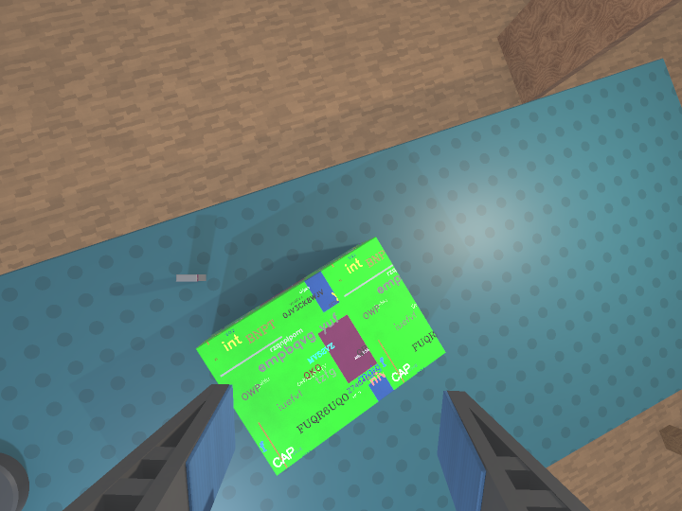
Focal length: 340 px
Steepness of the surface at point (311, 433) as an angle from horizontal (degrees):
0 degrees
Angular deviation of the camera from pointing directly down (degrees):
11 degrees
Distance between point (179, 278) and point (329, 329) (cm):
18 centimetres
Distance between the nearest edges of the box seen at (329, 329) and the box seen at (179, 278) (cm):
6 centimetres
